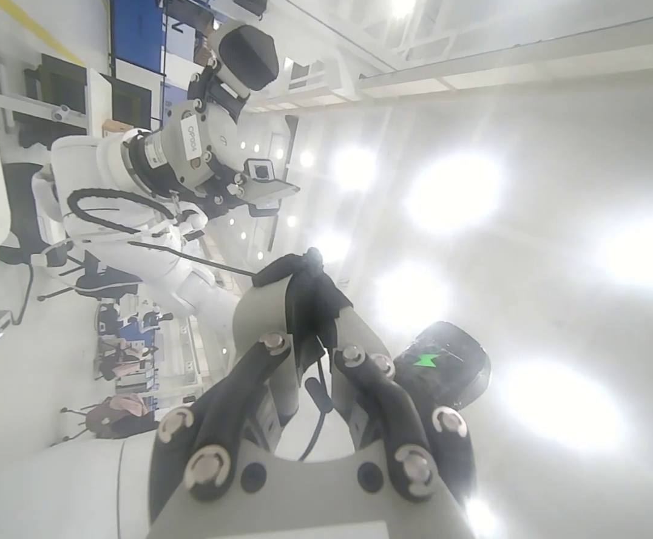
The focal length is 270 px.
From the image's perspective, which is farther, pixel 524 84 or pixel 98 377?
pixel 98 377

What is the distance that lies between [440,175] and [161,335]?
535.5 centimetres

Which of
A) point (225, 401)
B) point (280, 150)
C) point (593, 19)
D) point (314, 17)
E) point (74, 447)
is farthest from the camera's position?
point (280, 150)

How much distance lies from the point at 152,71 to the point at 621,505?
27.056 feet

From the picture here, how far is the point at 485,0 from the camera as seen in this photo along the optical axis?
331.2cm

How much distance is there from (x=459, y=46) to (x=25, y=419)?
6027mm

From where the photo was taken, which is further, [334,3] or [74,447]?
[334,3]

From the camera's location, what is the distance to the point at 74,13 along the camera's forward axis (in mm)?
3118

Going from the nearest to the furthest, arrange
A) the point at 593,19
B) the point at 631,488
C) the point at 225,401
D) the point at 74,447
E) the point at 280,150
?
1. the point at 225,401
2. the point at 74,447
3. the point at 631,488
4. the point at 593,19
5. the point at 280,150

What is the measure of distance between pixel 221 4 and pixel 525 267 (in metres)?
5.717

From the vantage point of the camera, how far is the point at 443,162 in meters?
3.702

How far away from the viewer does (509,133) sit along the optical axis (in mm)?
3111

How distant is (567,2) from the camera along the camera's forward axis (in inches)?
107.36

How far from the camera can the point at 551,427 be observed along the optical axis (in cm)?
265.8

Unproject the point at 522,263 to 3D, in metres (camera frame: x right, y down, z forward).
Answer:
(2.075, -0.049, 2.940)

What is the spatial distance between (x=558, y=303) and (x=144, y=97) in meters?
4.379

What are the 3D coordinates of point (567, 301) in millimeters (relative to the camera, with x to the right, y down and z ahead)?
(2293, 314, 2634)

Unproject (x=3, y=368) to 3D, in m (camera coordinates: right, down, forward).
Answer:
(-2.403, 0.736, 1.899)

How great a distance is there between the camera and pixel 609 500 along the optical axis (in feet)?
7.628

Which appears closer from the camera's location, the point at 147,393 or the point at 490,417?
the point at 490,417

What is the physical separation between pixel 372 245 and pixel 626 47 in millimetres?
3118

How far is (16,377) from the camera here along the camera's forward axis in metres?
2.071

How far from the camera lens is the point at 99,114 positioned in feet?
5.589
